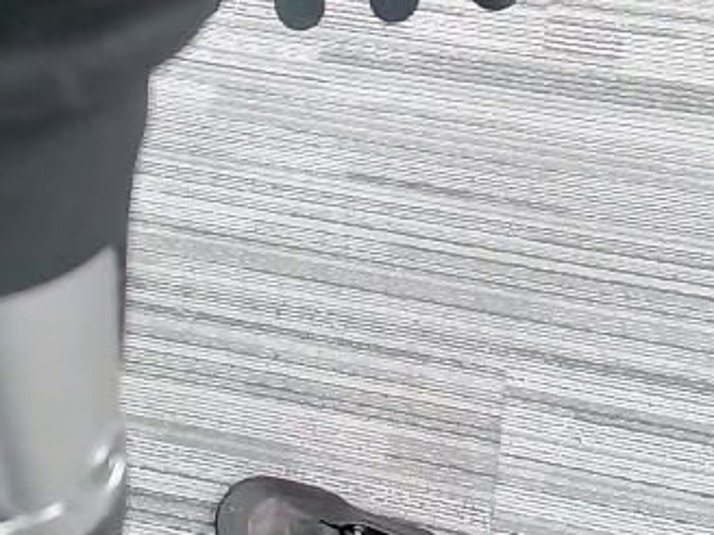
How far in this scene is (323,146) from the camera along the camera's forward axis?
58.1cm

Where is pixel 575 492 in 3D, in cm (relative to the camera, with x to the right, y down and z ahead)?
(15.3, 15.9, 53.5)

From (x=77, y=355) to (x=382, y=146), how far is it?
524 mm

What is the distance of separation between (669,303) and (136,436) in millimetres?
419

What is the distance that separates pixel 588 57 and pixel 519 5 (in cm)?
7.6

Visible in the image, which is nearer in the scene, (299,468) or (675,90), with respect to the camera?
(299,468)

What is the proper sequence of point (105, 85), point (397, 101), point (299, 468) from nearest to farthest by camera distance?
1. point (105, 85)
2. point (299, 468)
3. point (397, 101)

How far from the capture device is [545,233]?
22.64 inches

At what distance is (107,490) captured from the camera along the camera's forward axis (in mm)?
91

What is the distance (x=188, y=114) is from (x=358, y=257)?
194mm

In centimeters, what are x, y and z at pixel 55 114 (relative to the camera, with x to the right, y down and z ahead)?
(-2.7, -1.3, 5.7)

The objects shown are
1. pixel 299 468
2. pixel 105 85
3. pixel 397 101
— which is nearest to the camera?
pixel 105 85

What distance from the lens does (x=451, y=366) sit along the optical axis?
1.794 feet

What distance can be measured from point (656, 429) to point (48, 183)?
1.830ft

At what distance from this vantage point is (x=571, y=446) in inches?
21.30

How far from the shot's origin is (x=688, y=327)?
565 millimetres

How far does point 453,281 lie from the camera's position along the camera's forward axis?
56.1 cm

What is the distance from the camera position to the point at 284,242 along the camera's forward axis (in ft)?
1.834

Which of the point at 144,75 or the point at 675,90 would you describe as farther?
the point at 675,90

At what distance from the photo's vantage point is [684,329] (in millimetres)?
565

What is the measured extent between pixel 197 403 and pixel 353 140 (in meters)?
0.251

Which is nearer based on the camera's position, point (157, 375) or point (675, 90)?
point (157, 375)

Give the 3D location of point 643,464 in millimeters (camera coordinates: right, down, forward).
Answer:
(202, 139, 543)
